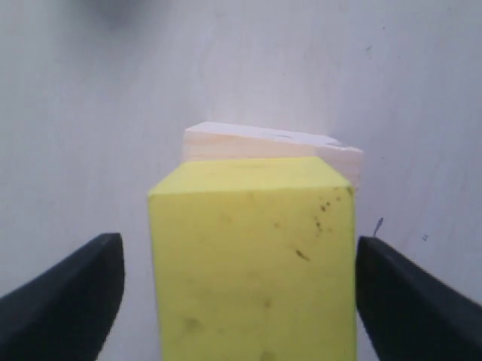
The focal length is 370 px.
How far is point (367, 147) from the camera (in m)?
0.24
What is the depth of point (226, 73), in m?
0.23
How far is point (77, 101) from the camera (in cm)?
24.0
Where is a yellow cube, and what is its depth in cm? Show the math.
Location: (253, 242)
Endpoints: (153, 261), (354, 258)
Size in pixels = sqrt((354 - 153)^2 + (261 - 258)^2) = 201 px
Real size ≈ 5.8 cm
Depth = focal length * real size / size in pixels = 370 * 5.8 / 201 = 10.7 cm
